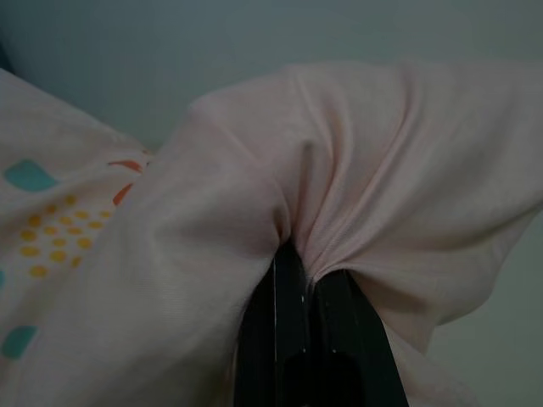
[request] quick q: the spot at pixel (x=401, y=242) farther from cam than the spot at pixel (x=473, y=99)? Answer yes or no.
[reply] No
[request] Compute the depth difference, the spot at pixel (x=456, y=79) minus the cloth located at (x=339, y=194). No need to be exact. Don't use digits. Don't guess: give "not visible" if it isn't shown.
[reply] Forty millimetres
[request] i need the depth for the spot at pixel (x=244, y=264)
No need to be exact. Don't use digits.
[reply] Eighty-three millimetres
